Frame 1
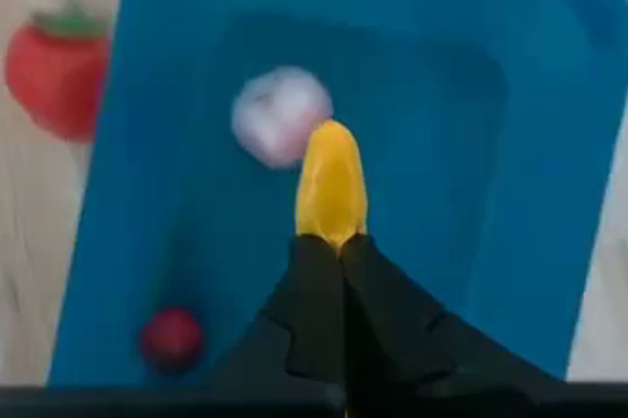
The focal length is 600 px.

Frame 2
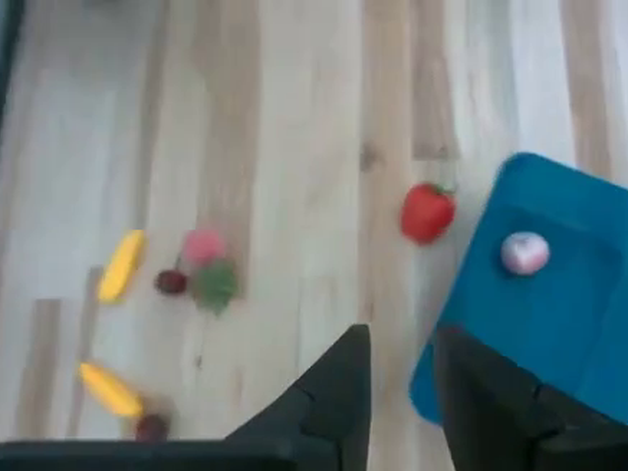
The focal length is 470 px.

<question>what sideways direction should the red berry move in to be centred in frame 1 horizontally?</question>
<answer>right</answer>
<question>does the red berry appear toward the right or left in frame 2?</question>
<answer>left</answer>
